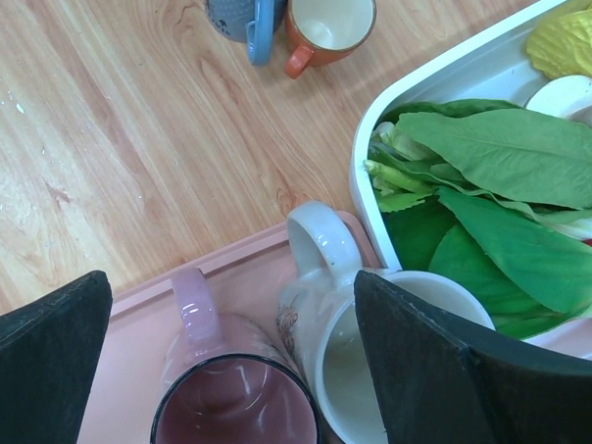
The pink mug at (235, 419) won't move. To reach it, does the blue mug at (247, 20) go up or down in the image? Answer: Down.
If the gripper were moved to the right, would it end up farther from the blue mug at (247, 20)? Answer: No.
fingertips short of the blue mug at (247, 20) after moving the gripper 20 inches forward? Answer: No.
